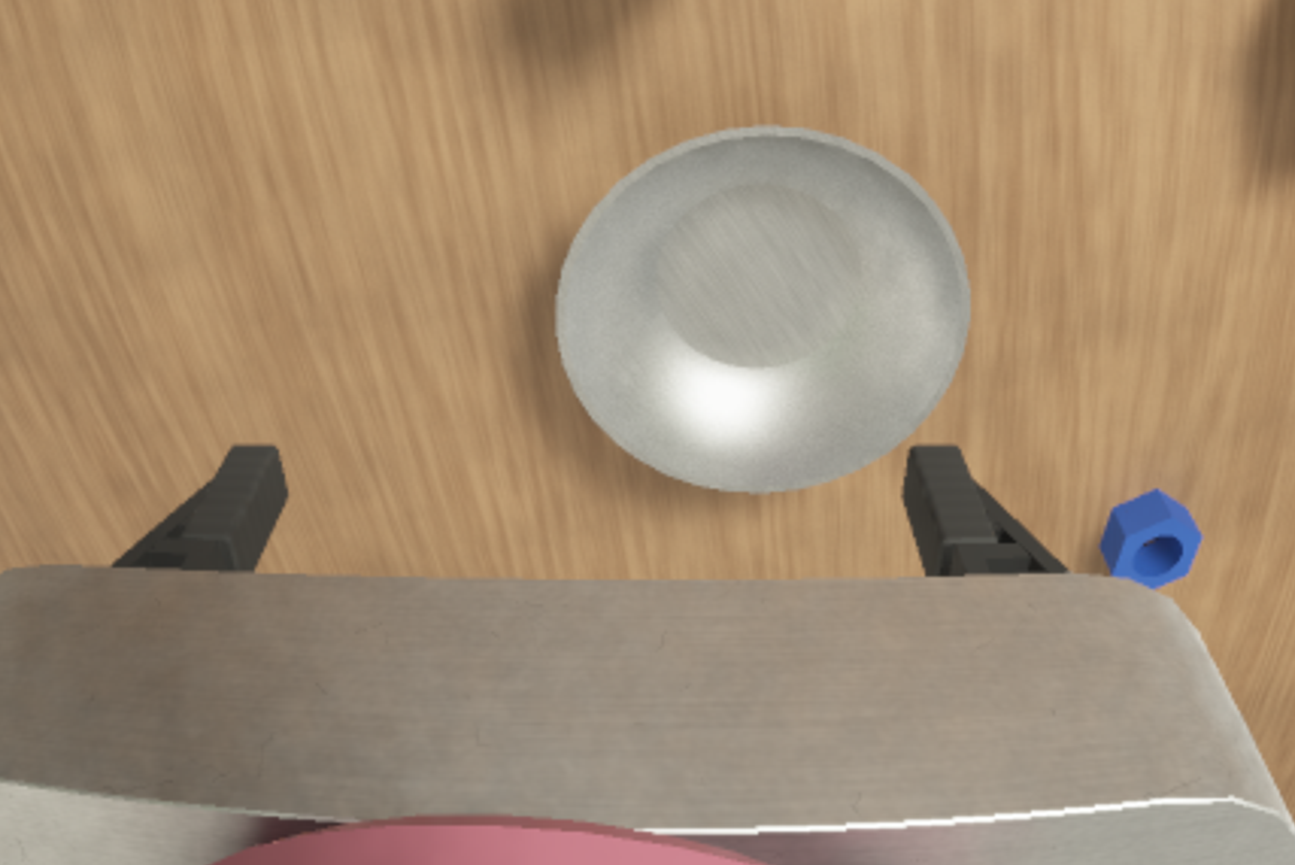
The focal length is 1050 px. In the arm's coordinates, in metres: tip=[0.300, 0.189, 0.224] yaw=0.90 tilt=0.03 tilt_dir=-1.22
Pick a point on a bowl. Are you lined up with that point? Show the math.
Bowl: at (762, 308)
Spot straight below the gripper: (645, 57)
Error right in the image ~ 0.042 m
Error up in the image ~ -0.090 m
Image right, in the arm's axes = (cos(yaw), sin(yaw)) = (cos(0.90), sin(0.90)) = (0.622, 0.783)
Image up, in the arm's axes = (-sin(yaw), cos(yaw)) = (-0.783, 0.622)
Move = error right * image right + error up * image up = 0.042 * (0.622, 0.783) + (-0.090) * (-0.783, 0.622) = (0.097, -0.023) m
Goal = tip + move = (0.300, 0.189) + (0.097, -0.023) = (0.397, 0.166) m
Distance to move = sqrt(0.097**2 + (-0.023)**2) = 0.100 m
Lined up (within 0.02 m)? 0.100 >= 0.02, so no
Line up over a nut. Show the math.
Nut: at (1160, 553)
Spot straight below the gripper: (645, 57)
Error right in the image ~ 0.230 m
Error up in the image ~ -0.206 m
Image right, in the arm's axes = (cos(yaw), sin(yaw)) = (cos(0.90), sin(0.90)) = (0.622, 0.783)
Image up, in the arm's axes = (-sin(yaw), cos(yaw)) = (-0.783, 0.622)
Move = error right * image right + error up * image up = 0.230 * (0.622, 0.783) + (-0.206) * (-0.783, 0.622) = (0.304, 0.052) m
Goal = tip + move = (0.300, 0.189) + (0.304, 0.052) = (0.604, 0.241) m
Distance to move = sqrt(0.304**2 + 0.052**2) = 0.308 m
Already lined up (within 0.02 m)? 0.308 >= 0.02, so no
